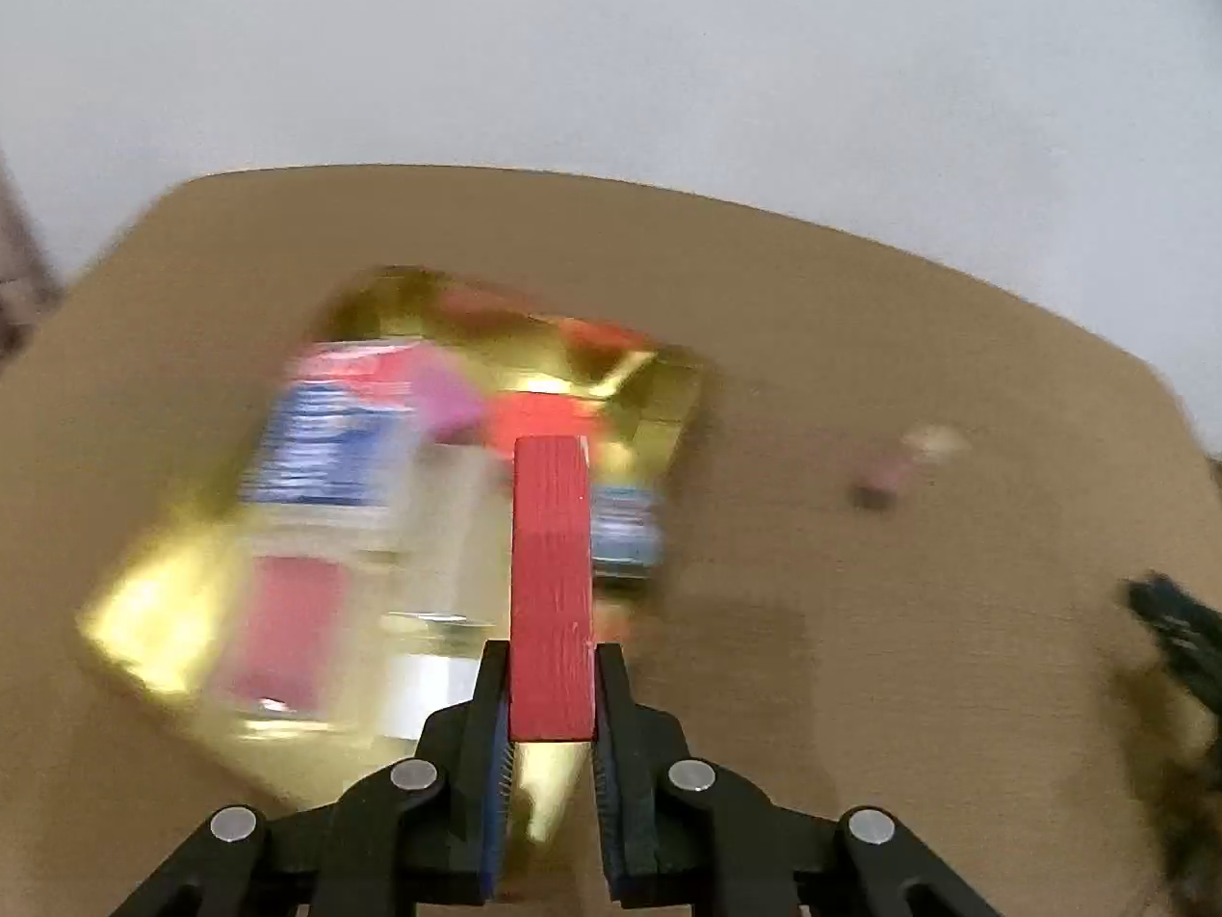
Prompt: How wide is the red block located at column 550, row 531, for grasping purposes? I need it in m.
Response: 0.014 meters

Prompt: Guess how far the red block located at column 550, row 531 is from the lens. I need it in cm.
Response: 10.9 centimeters

